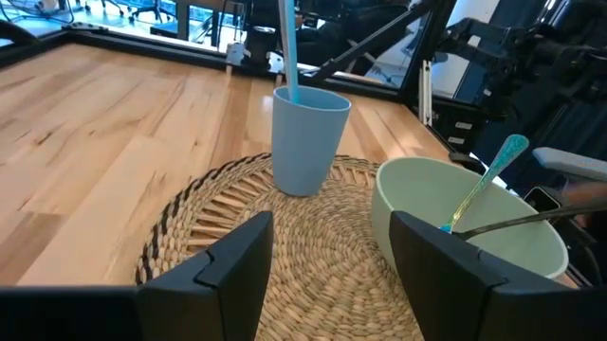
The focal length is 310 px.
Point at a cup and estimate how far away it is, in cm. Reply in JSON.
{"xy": [308, 122], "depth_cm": 28.2}
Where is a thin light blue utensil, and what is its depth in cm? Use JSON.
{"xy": [515, 145], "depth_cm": 31.6}
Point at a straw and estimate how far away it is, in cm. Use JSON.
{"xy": [289, 53], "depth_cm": 25.6}
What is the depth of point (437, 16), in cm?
62.8
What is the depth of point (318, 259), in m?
0.27
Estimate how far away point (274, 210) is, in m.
0.31
